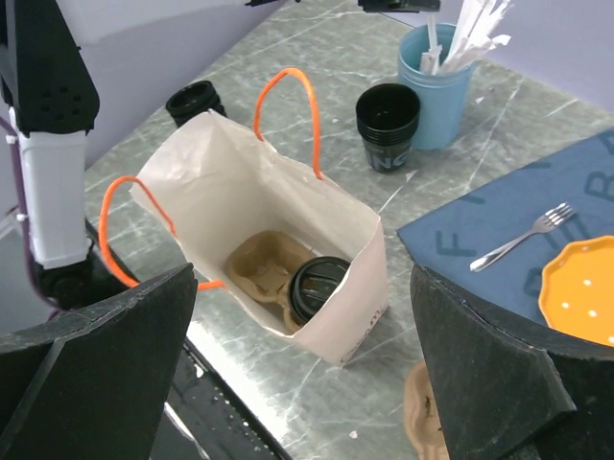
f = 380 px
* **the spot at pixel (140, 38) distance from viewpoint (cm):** 71.4
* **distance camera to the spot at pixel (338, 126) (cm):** 68.1
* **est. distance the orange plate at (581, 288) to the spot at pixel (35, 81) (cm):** 65.0
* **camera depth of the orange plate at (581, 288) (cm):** 48.4
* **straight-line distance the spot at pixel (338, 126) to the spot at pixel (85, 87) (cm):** 41.8
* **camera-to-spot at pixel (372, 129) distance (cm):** 51.0
